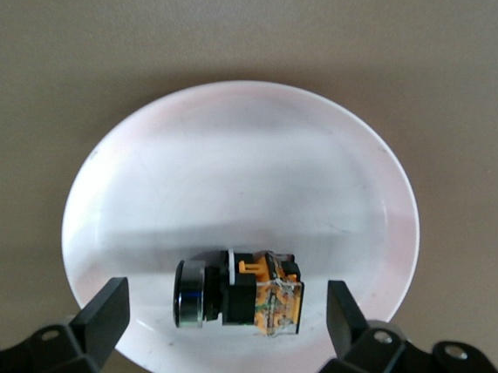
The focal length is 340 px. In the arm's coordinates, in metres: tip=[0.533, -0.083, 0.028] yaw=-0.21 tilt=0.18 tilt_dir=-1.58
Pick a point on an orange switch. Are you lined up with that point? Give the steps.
Orange switch: pixel (238, 301)
Spot straight below the gripper: (231, 281)
Error right in the picture ~ 0.003 m
Error up in the picture ~ -0.011 m
Picture right, in the arm's axes = (cos(yaw), sin(yaw)) = (cos(-0.21), sin(-0.21)) = (0.978, -0.208)
Picture up, in the arm's axes = (-sin(yaw), cos(yaw)) = (0.208, 0.978)
Move = error right * picture right + error up * picture up = 0.003 * (0.978, -0.208) + (-0.011) * (0.208, 0.978) = (0.001, -0.011) m
New position = tip + move = (0.533, -0.083) + (0.001, -0.011) = (0.534, -0.094) m
Length of the move = sqrt(0.001**2 + (-0.011)**2) = 0.011 m
Lined up (within 0.02 m)? 0.011 < 0.02, so yes
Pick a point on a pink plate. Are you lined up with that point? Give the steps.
Pink plate: pixel (235, 154)
Spot straight below the gripper: (231, 281)
Error right in the picture ~ 0.003 m
Error up in the picture ~ 0.059 m
Picture right, in the arm's axes = (cos(yaw), sin(yaw)) = (cos(-0.21), sin(-0.21)) = (0.978, -0.208)
Picture up, in the arm's axes = (-sin(yaw), cos(yaw)) = (0.208, 0.978)
Move = error right * picture right + error up * picture up = 0.003 * (0.978, -0.208) + 0.059 * (0.208, 0.978) = (0.015, 0.057) m
New position = tip + move = (0.533, -0.083) + (0.015, 0.057) = (0.548, -0.026) m
Length of the move = sqrt(0.015**2 + 0.057**2) = 0.059 m
Lined up (within 0.02 m)? 0.059 >= 0.02, so no
